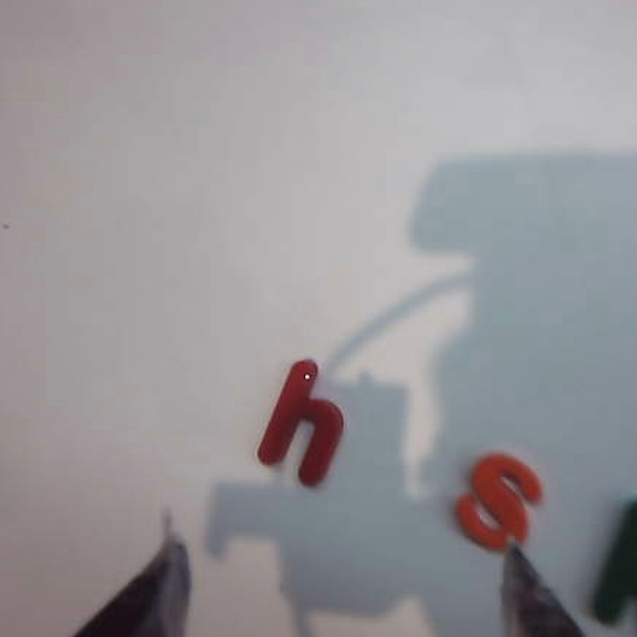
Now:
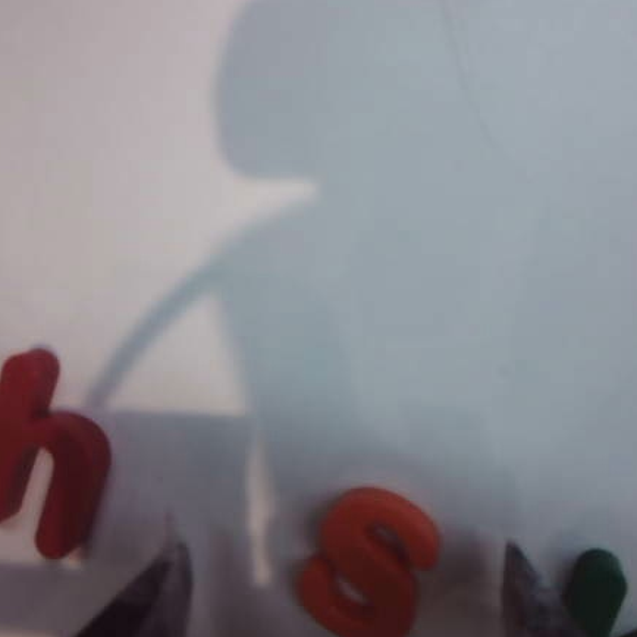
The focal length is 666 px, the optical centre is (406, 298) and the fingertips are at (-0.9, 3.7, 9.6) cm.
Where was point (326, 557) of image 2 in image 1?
[474, 495]
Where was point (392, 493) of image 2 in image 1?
[516, 457]
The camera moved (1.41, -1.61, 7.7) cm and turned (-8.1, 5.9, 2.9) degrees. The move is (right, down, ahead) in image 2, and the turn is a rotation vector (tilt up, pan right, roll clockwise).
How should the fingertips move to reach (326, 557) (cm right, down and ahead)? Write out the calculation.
Same point in image 1: (474, 495)
Lens distortion: small
With the camera's turn undone = (474, 495) rotated by (8.1, -5.9, -2.9) degrees = (411, 393)
Shift in y = 393 - 557 = -164 px
Pixels from centre = 393 - 298 = 95 px
Depth = (focal length * move down - pixels from centre * move ahead) / shift = (666 * (-1.61) - 95 * 7.7) / (-164) = (-1072.26 - 731.5) / (-164) = -1803.76 / (-164) = 11.0 cm
Right of the camera = (x - centre x) * depth / focal length = (326 - 406) * 11.0 / 666 = -1.3 cm
Down from the camera = (y - centre y) * depth / focal length = (557 - 298) * 11.0 / 666 = 4.3 cm
From the fingertips = (right, down, depth) - fingertips = (-1.3, 4.3, 11.0) - (-0.9, 3.7, 9.6) = (-0.4, 0.6, 1.4) cm
Between the fingers? maybe
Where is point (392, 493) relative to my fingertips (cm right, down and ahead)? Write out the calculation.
Same point in image 1: (516, 457)
Lens distortion: small
With the camera's turn undone = (516, 457) rotated by (8.1, -5.9, -2.9) degrees = (450, 355)
Shift in y = 355 - 493 = -138 px
Pixels from centre = 355 - 298 = 57 px
Depth = (focal length * move down - pixels from centre * move ahead) / shift = (666 * (-1.61) - 57 * 7.7) / (-138) = (-1072.26 - 438.9) / (-138) = -1511.16 / (-138) = 11.0 cm
Right of the camera = (x - centre x) * depth / focal length = (392 - 406) * 11.0 / 666 = -0.2 cm
Down from the camera = (y - centre y) * depth / focal length = (493 - 298) * 11.0 / 666 = 3.2 cm
From the fingertips = (right, down, depth) - fingertips = (-0.2, 3.2, 11.0) - (-0.9, 3.7, 9.6) = (0.7, -0.5, 1.4) cm
Between the fingers? maybe
